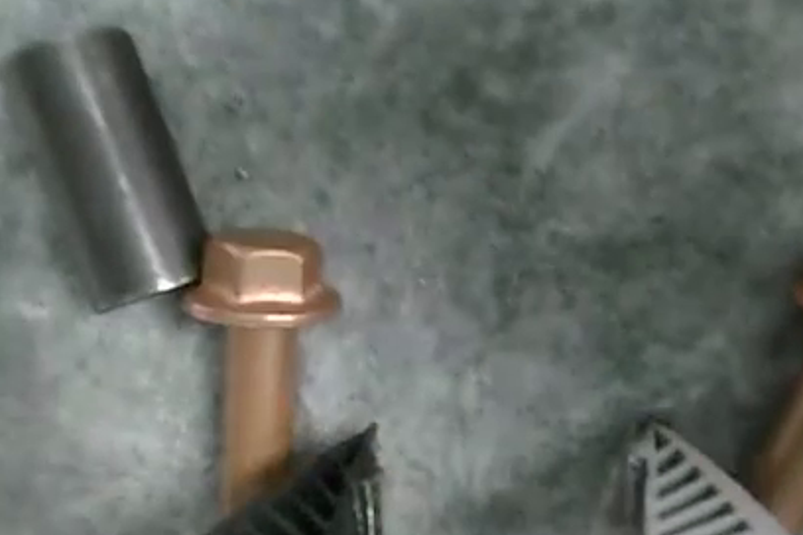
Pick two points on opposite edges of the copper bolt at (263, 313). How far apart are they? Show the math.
Real span ≈ 3.2 cm
Opposite edges: (249, 230), (289, 455)
Span in pixels = √((289 - 249)² + (455 - 230)²) = 229 px
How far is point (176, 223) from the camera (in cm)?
11.1
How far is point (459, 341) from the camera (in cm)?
11.9
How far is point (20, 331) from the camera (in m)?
0.129
